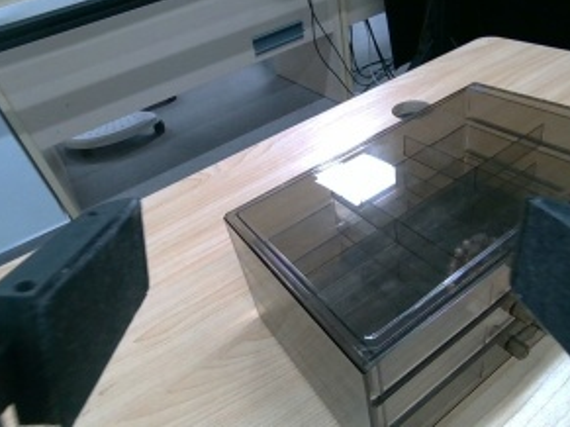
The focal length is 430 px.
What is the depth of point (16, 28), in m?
0.847
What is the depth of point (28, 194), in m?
1.259
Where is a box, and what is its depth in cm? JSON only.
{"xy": [392, 343], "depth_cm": 17.3}
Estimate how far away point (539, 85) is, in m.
0.516
